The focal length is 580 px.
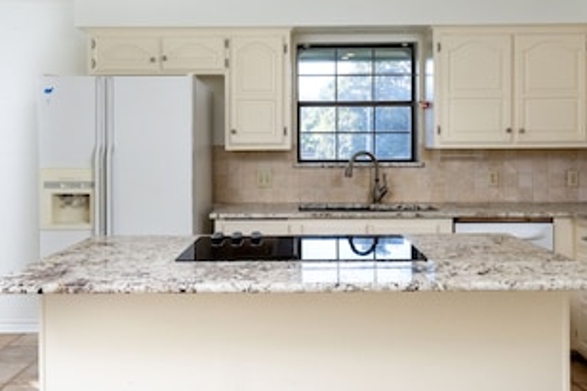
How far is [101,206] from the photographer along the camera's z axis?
11.0 feet

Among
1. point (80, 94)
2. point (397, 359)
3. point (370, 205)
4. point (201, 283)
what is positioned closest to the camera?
point (201, 283)

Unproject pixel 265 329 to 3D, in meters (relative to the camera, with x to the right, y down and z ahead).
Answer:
(-0.09, 0.43, 1.92)

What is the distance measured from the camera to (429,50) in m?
4.07

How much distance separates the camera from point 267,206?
13.5ft

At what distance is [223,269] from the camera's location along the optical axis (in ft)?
5.98

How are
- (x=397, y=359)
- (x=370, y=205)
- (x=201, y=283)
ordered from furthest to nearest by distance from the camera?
(x=370, y=205) > (x=397, y=359) > (x=201, y=283)

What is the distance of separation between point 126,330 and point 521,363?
4.24ft

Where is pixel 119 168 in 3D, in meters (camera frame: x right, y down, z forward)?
(-1.02, -0.16, 3.38)

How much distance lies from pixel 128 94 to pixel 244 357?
2.00 meters

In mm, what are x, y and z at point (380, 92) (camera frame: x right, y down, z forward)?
(642, -768, 4305)

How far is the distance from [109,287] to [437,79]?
2.82m

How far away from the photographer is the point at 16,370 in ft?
11.3

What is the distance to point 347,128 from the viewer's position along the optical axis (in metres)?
4.31

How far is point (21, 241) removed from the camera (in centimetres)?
417

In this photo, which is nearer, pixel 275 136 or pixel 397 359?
pixel 397 359

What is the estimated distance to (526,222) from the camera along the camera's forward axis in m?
3.58

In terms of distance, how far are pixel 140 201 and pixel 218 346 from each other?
5.46 feet

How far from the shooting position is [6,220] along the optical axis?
13.7 ft

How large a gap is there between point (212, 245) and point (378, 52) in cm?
256

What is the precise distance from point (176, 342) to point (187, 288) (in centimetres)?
39

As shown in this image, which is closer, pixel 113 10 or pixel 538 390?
pixel 538 390

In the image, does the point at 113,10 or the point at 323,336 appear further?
the point at 113,10
